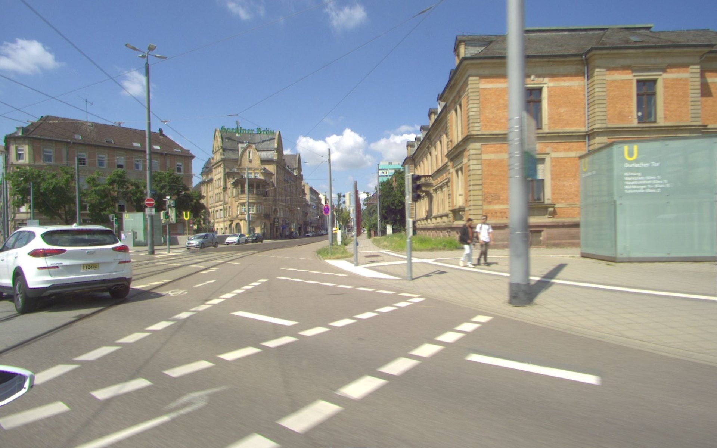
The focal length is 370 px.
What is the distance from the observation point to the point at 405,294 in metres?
9.03

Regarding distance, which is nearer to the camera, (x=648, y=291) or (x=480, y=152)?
(x=648, y=291)

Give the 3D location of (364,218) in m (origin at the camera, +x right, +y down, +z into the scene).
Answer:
(1.09, -2.42, 75.14)

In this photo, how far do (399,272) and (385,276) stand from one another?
913 mm

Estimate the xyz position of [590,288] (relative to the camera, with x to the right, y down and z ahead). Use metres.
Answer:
(5.54, 1.33, 8.76)

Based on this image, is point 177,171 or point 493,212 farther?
point 177,171

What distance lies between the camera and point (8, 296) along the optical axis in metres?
8.62

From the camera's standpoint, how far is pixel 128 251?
25.0ft

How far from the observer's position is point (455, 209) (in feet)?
80.9

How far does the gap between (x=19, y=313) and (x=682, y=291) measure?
13.4 metres

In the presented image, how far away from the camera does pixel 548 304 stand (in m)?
7.46

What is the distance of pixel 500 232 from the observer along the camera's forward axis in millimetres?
21724

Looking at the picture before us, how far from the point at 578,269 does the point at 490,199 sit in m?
10.5

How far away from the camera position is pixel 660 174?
12844mm

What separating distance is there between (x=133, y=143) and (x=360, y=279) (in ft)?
218

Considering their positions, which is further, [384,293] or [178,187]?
[178,187]

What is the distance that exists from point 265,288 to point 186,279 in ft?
9.98

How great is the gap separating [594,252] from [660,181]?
3.30 meters

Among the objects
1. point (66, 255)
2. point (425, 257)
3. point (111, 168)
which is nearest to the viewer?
point (66, 255)

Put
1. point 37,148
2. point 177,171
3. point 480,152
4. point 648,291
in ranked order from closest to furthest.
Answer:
point 648,291
point 480,152
point 37,148
point 177,171

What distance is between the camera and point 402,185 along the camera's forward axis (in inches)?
2566

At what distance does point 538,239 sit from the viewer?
21848mm

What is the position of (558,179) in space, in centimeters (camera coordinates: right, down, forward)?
(1183, -290, 2171)
